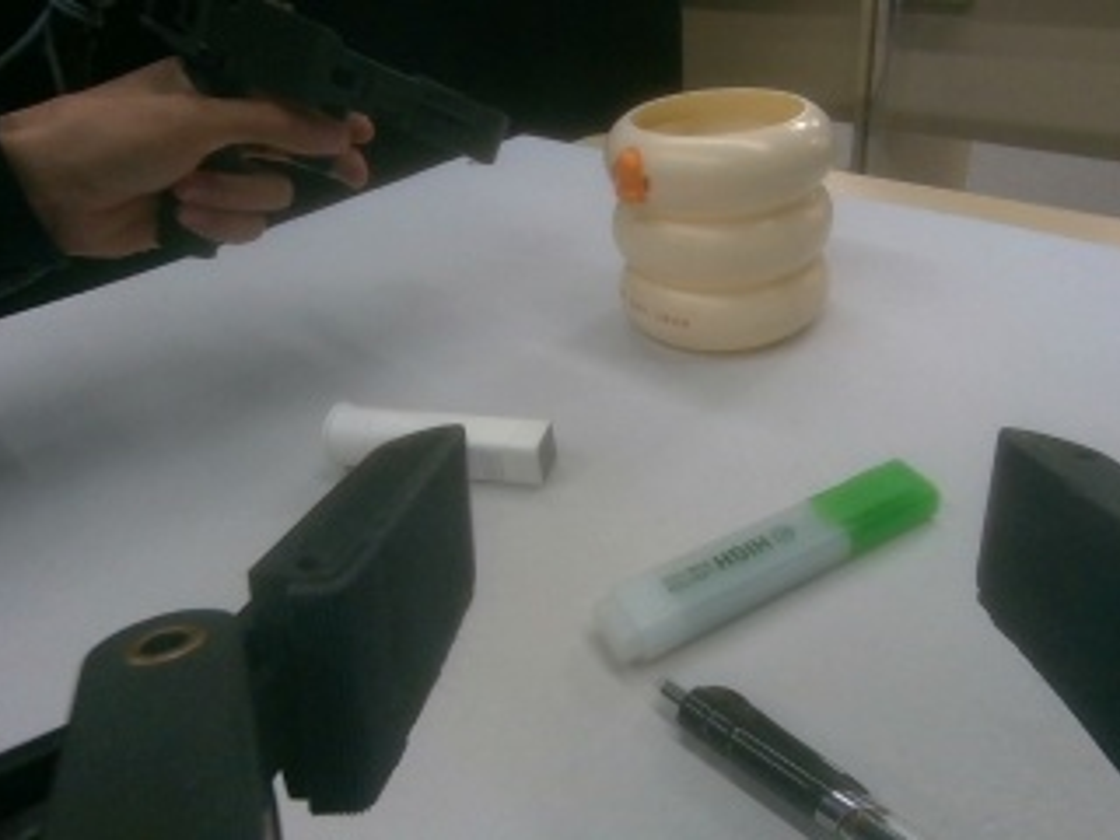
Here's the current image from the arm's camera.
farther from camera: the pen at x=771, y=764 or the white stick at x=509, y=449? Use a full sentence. Comparing the pen at x=771, y=764 with the white stick at x=509, y=449, the object at greater depth is the white stick.
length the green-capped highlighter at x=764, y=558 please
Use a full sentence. End to end, the green-capped highlighter at x=764, y=558 spans about 12 centimeters.
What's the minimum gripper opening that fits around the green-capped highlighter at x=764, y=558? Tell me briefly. In reality, the green-capped highlighter at x=764, y=558 is 2 centimeters wide.
